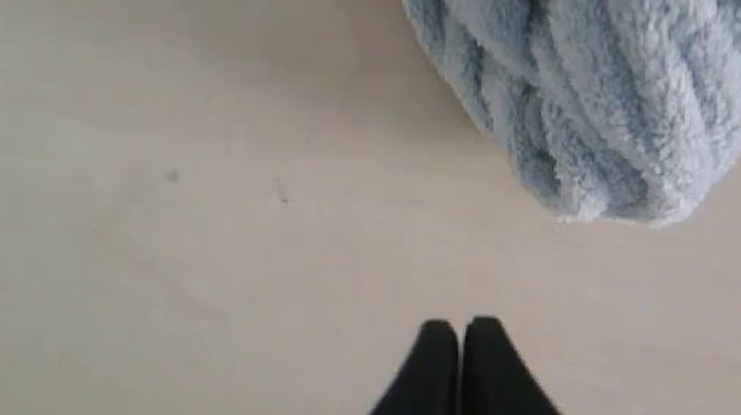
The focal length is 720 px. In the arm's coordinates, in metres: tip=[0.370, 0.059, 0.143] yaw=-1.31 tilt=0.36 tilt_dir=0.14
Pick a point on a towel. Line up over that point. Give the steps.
Towel: at (648, 16)
Going straight down, the gripper lands at: (440, 265)
Error right in the picture ≈ 0.037 m
Error up in the picture ≈ 0.065 m
Picture right, in the arm's axes = (cos(yaw), sin(yaw)) = (cos(-1.31), sin(-1.31)) = (0.258, -0.966)
Picture up, in the arm's axes = (-sin(yaw), cos(yaw)) = (0.966, 0.258)
Move = error right × picture right + error up × picture up = 0.037 × (0.258, -0.966) + 0.065 × (0.966, 0.258) = (0.072, -0.019) m
Goal = tip + move = (0.370, 0.059) + (0.072, -0.019) = (0.442, 0.040) m
Distance to move = √(0.072² + (-0.019)²) = 0.074 m
Lined up before the move (within 0.02 m)? 0.074 ≥ 0.02, so no
